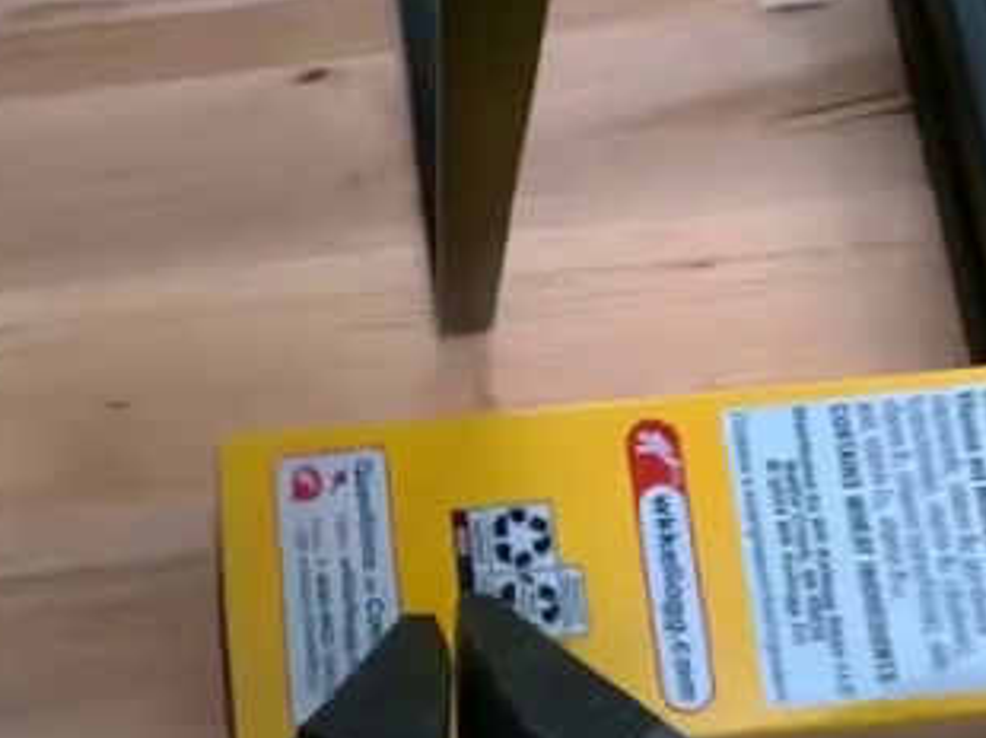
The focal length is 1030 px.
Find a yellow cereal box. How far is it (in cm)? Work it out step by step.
Location: (752, 536)
Opposite edges: (707, 392), (735, 735)
Apparent size = sqrt((735 - 707)^2 + (735 - 392)^2) = 344 px
Real size ≈ 4.6 cm
Depth = focal length * real size / apparent size = 1030 * 4.6 / 344 = 13.8 cm
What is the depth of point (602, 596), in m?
0.137
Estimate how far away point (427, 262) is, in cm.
20.6
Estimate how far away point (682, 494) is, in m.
0.140
